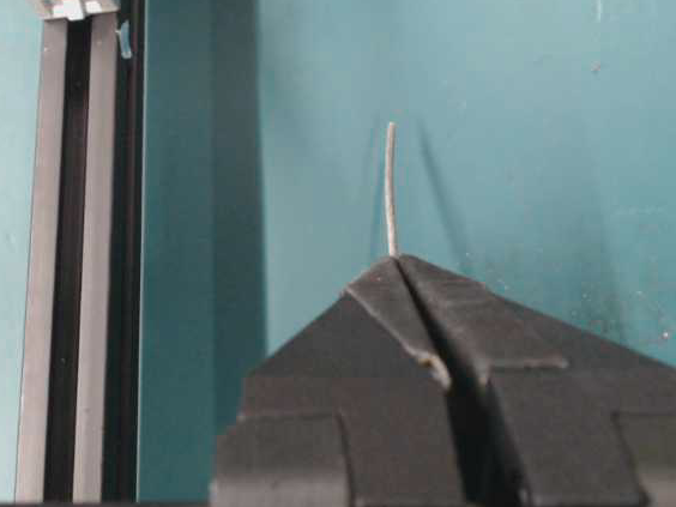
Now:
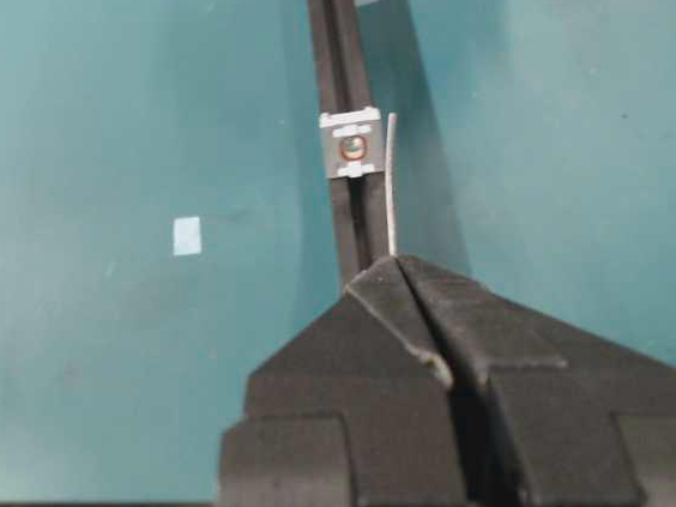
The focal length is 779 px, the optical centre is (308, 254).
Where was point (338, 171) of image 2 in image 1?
[52, 11]
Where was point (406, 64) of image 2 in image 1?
out of view
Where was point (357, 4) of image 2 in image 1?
out of view
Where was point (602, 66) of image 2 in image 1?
out of view
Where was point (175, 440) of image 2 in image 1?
out of view
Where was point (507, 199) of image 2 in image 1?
[324, 38]
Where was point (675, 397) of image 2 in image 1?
on the gripper
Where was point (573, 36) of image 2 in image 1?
out of view
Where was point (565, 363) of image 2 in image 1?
on the gripper
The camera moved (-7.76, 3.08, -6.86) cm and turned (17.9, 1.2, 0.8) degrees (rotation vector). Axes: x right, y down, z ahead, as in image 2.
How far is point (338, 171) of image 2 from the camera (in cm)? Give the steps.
Match in image 1: (52, 11)
Lens distortion: small
With the camera's turn undone = (52, 11) rotated by (-17.9, -1.2, -0.8) degrees = (44, 265)
Disparity in x = 44 - 338 = -294 px
Pixels from centre = 44 - 308 = -264 px
Depth = (focal length × move right - pixels from centre × move ahead) / disparity = (779 × (-7.76) - (-264) × (-6.86)) / (-294) = (-6045.04 - 1811.04) / (-294) = -7856.08 / (-294) = 26.7 cm
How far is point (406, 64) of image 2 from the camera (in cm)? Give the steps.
Match in image 1: out of view, so can't triangulate
Depth by eye ≈ 35.0 cm
